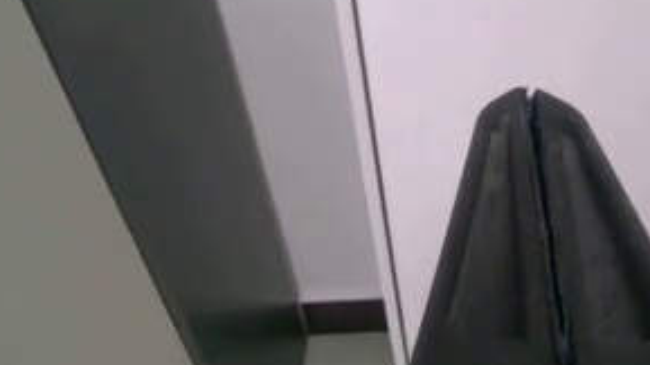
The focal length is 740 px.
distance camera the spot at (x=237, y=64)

31.7 inches

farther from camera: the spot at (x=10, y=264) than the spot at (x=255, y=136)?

no

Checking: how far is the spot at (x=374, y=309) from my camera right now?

41.2 inches

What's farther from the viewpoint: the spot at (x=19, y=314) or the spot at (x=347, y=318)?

the spot at (x=347, y=318)

